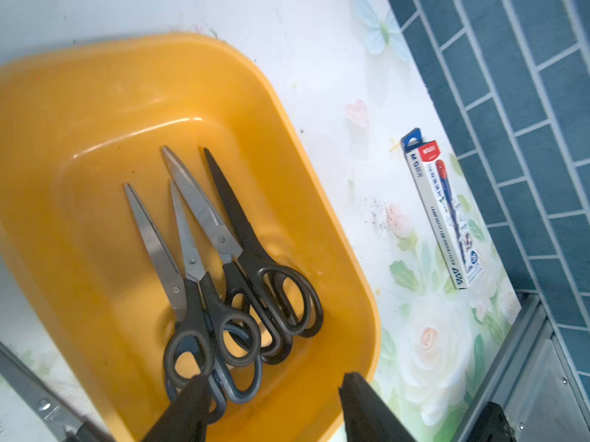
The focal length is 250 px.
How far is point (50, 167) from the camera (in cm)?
15.3
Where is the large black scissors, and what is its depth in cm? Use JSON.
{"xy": [195, 338], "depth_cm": 16.0}
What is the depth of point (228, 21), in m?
0.229
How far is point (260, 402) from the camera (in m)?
0.196
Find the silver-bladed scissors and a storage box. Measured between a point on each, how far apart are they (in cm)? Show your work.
Silver-bladed scissors: pixel (70, 428), depth ≈ 15.1 cm
Storage box: pixel (427, 166), depth ≈ 30.4 cm
Gap in the image plane ≈ 36.5 cm
Depth gap = 30.4 − 15.1 = 15.3 cm
Straight-line distance = √(gap in the image plane² + depth gap²) = √(36.5² + 15.3²) = 39.6 cm
